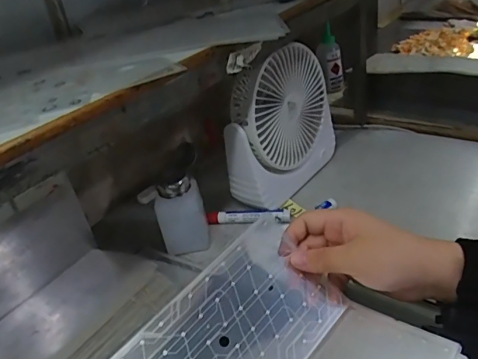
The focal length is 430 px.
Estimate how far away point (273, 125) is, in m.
0.58
